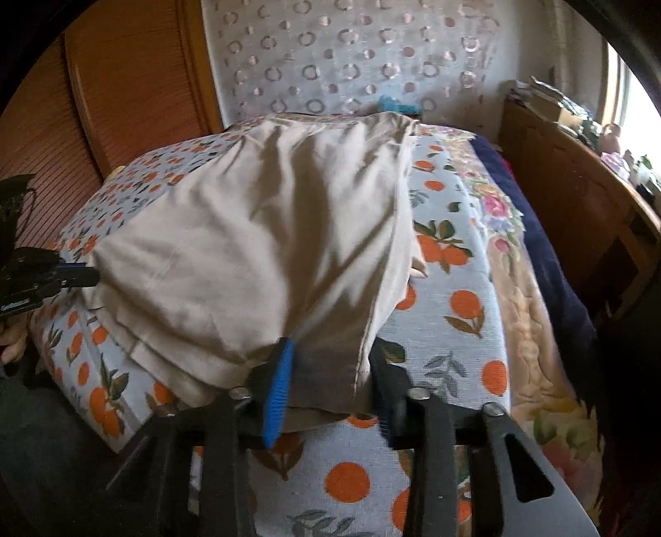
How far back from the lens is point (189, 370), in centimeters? The camera is 11.6 centimeters from point (189, 370).
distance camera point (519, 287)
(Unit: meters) Roughly 0.441 meters from the viewpoint.
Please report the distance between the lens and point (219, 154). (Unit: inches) The depth is 12.6 inches.
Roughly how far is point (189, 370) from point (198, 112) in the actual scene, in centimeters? Roughly 148.5 centimeters in a straight line.
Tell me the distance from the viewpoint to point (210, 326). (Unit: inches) Somewhere near 4.8 inches.
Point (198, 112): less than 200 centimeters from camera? Yep
